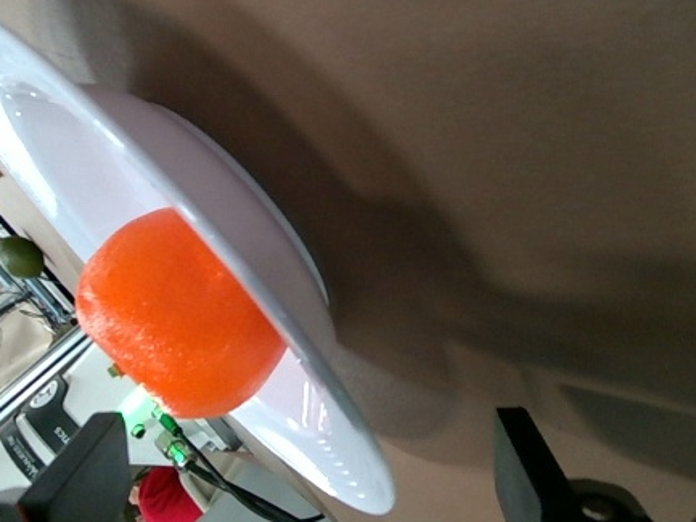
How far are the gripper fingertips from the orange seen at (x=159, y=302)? 5.6 centimetres away.
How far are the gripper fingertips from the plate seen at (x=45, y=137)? 14.8 centimetres away.
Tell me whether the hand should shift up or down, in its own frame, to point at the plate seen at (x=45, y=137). It's up.
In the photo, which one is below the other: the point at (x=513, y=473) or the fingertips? The point at (x=513, y=473) appears below the fingertips in the photo.
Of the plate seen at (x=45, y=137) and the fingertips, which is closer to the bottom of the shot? The fingertips are nearer the bottom of the shot than the plate seen at (x=45, y=137).
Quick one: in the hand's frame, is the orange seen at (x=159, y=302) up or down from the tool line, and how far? Move the gripper 2.5 centimetres up.
